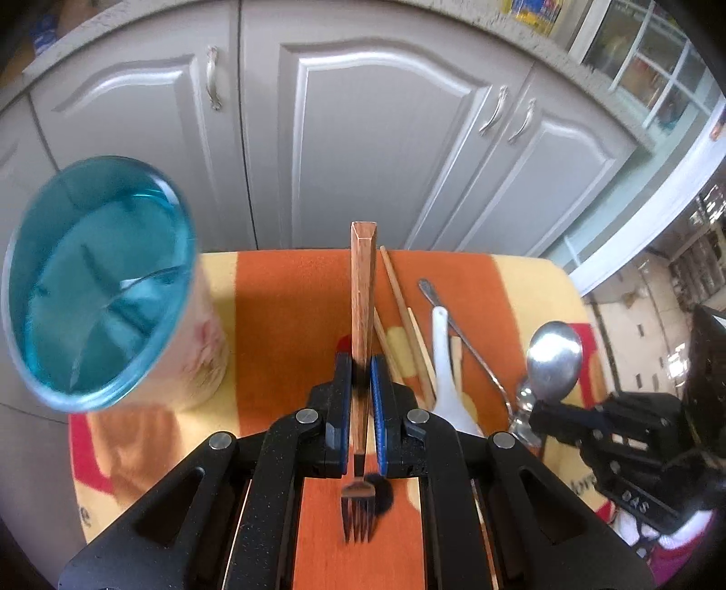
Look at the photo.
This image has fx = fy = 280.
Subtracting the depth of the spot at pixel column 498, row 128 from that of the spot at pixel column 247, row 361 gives -20.2 centimeters.
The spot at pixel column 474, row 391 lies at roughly 21.4 centimeters from the camera.
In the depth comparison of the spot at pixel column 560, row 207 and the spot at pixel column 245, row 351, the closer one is the spot at pixel column 245, row 351.
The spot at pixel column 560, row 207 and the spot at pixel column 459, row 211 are 32.5 centimeters apart.
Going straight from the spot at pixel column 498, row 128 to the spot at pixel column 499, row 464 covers 53.5 centimeters.
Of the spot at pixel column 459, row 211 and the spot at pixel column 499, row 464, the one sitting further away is the spot at pixel column 459, row 211.
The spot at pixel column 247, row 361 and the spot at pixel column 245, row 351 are 0.8 centimeters apart.
